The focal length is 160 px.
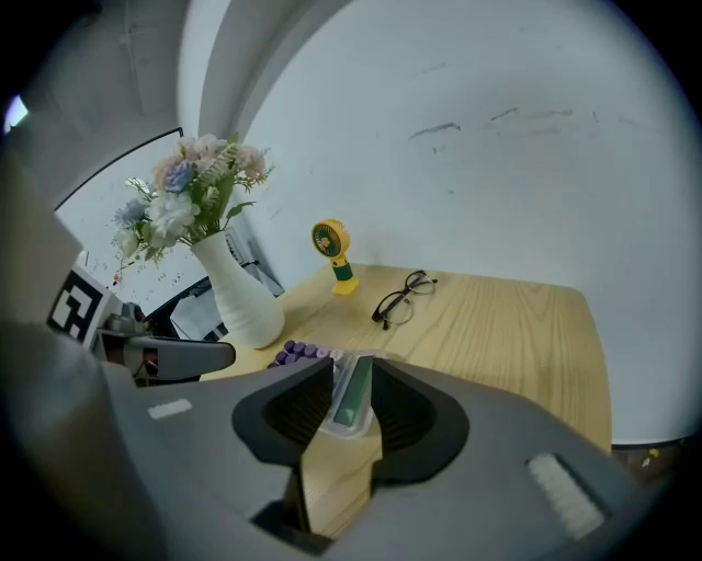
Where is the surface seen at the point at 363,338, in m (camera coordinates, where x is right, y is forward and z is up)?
(0.014, 0.219, -0.084)

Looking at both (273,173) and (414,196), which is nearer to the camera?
(414,196)

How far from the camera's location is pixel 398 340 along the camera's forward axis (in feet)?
0.649

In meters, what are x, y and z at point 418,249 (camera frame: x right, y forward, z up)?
(0.124, 0.302, 0.053)

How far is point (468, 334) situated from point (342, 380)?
0.153 metres

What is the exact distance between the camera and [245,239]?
1.135 meters

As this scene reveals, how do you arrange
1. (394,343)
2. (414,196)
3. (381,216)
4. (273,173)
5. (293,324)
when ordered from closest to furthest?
1. (394,343)
2. (414,196)
3. (293,324)
4. (381,216)
5. (273,173)

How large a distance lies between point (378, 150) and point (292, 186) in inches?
12.25

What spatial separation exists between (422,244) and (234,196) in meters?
1.156

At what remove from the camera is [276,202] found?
1.814ft

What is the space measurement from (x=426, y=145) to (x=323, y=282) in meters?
0.352

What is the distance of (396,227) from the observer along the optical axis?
1.014ft

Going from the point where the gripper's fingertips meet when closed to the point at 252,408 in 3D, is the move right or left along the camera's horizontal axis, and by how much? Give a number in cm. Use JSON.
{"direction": "left", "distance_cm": 3.1}

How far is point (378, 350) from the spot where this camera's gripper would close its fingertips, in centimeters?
9.8

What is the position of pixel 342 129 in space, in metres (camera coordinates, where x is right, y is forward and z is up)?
(-0.021, 0.260, 0.287)

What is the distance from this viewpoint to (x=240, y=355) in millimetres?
252

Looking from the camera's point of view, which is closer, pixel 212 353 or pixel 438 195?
pixel 212 353

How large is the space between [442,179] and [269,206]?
64.1 centimetres

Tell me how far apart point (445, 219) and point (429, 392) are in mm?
259

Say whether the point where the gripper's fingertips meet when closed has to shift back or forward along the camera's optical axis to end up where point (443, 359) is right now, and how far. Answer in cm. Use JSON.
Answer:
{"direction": "forward", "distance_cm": 4.8}

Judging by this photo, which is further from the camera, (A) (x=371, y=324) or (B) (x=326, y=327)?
(B) (x=326, y=327)

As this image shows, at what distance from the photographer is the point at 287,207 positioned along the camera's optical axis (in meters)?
0.522

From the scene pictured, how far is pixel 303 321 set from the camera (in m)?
0.290

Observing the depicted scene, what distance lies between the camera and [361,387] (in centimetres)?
13.8

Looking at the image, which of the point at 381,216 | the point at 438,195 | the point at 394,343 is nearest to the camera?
the point at 394,343

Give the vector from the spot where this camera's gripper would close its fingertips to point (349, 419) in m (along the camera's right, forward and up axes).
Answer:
(0.003, 0.008, -0.068)

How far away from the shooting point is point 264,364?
223 millimetres
